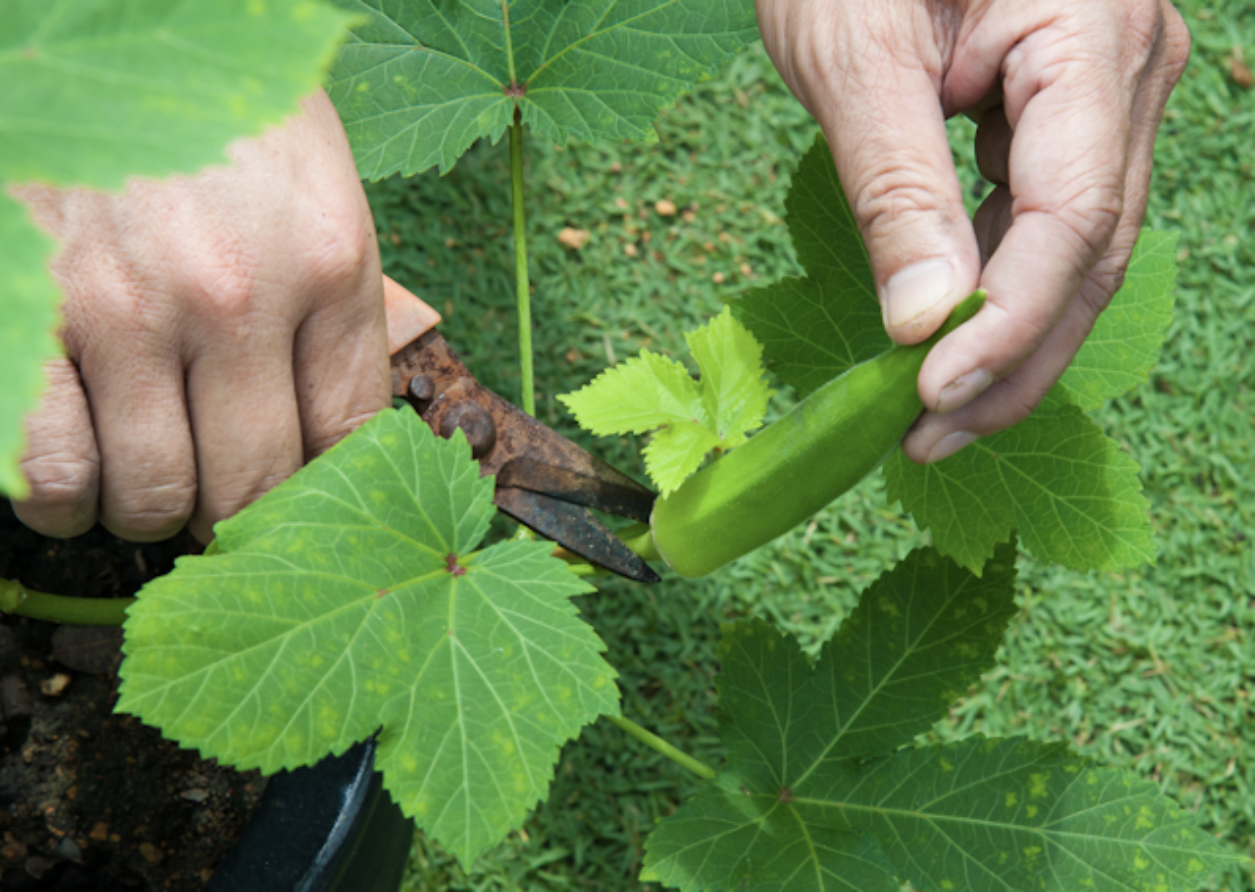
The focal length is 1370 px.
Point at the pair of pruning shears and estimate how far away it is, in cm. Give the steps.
Pixel: (524, 457)
Endpoints: (393, 349), (657, 575)
Size in pixels = √((657 - 393)² + (575 - 349)²) = 348 px
Actual size ≈ 10.2 cm
Depth = focal length · actual size / size in pixels = 1370 · 10.2 / 348 = 40.2 cm
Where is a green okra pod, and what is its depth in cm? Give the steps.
Pixel: (795, 459)
Endpoints: (665, 557), (983, 302)
Size in pixels = √((983 - 665)² + (557 - 302)²) = 408 px
Actual size ≈ 11.1 cm
Depth = focal length · actual size / size in pixels = 1370 · 11.1 / 408 = 37.3 cm
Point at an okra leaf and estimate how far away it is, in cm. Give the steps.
Pixel: (377, 638)
Endpoints: (146, 587), (616, 689)
Size in pixels = √((616 - 146)² + (689 - 587)²) = 481 px
Actual size ≈ 12.1 cm
Depth = focal length · actual size / size in pixels = 1370 · 12.1 / 481 = 34.5 cm
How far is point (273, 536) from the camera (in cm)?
33.9
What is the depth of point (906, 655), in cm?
41.6
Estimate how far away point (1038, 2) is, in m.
0.37
